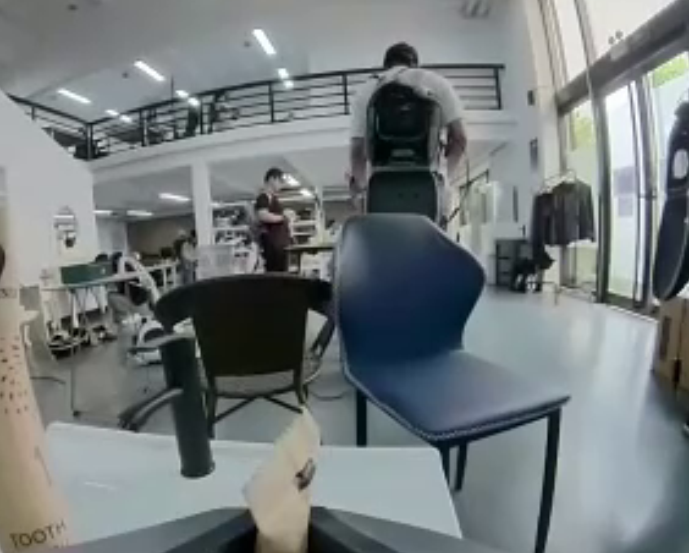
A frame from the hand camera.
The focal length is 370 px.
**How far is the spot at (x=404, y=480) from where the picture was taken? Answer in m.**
Approx. 0.389 metres.

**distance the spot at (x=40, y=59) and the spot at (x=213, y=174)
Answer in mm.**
Approx. 3812 millimetres.

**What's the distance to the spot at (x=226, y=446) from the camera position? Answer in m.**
Approx. 0.444 metres.

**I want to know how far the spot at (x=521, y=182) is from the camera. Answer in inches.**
Approx. 192.9 inches.

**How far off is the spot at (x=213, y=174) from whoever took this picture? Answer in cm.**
Approx. 599.6 centimetres.

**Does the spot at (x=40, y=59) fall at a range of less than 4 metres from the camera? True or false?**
False.

